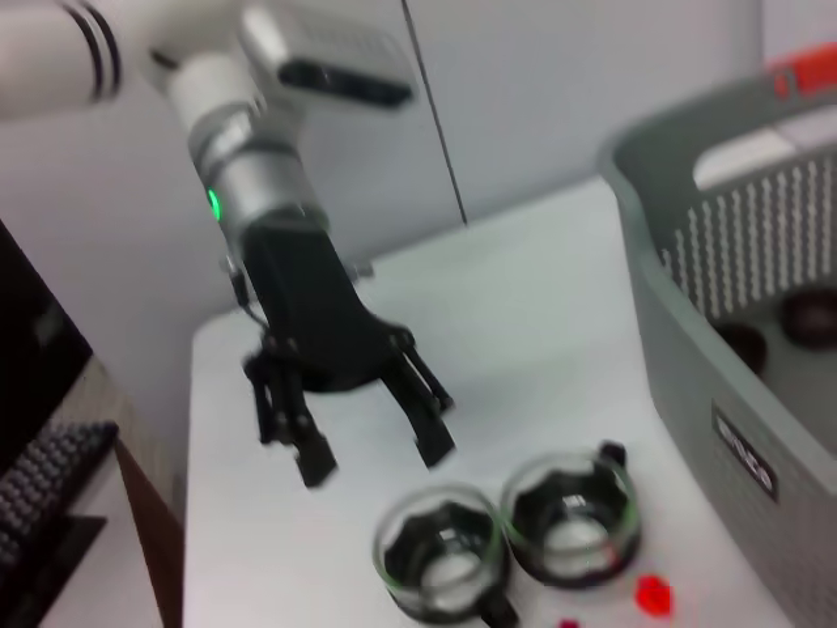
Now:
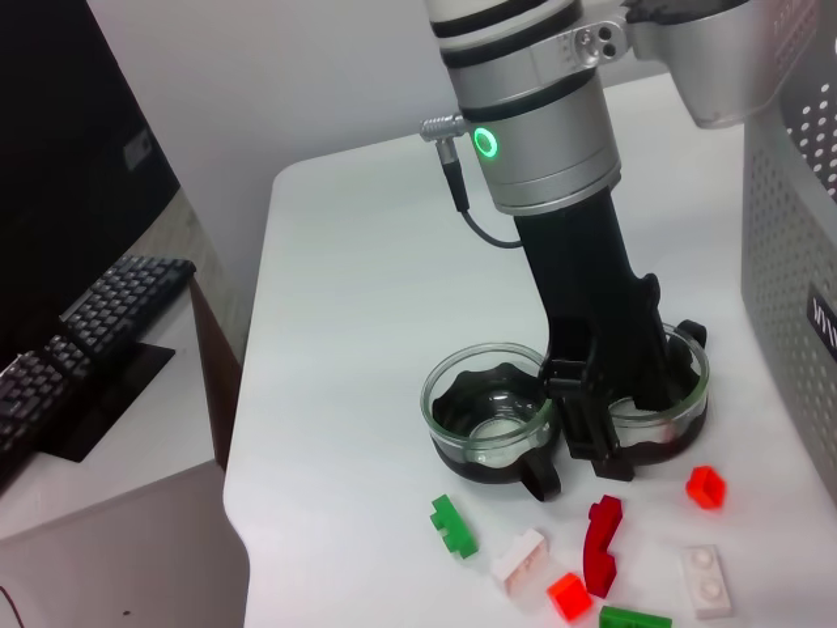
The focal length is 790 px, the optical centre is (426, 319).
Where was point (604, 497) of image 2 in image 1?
[562, 621]
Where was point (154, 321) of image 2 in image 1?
[81, 490]
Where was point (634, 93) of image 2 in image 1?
[525, 216]
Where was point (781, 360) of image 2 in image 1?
[699, 466]
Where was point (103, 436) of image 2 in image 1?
[41, 623]
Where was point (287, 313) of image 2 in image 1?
[224, 475]
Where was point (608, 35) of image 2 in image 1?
moved
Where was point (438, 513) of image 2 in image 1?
out of view
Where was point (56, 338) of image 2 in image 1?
out of view
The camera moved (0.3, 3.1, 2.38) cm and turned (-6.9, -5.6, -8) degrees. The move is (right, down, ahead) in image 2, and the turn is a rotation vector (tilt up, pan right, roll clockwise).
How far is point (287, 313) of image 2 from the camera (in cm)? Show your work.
In image 1: (224, 475)
Lens distortion: small
With the camera's turn undone = (224, 475) rotated by (6.9, 5.6, 8) degrees = (294, 353)
Parallax in y = 353 - 313 = 40 px
Pixels from centre = 353 - 319 = 34 px
Depth = (focal length * move down - pixels from centre * move ahead) / parallax = (790 * 3.1 - 34 * 2.38) / 40 = (2449 - 80.92) / 40 = 2368.08 / 40 = 59.2 cm
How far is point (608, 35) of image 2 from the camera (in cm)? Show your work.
In image 1: it moved, so can't triangulate
Estimated depth ~ 29.3 cm
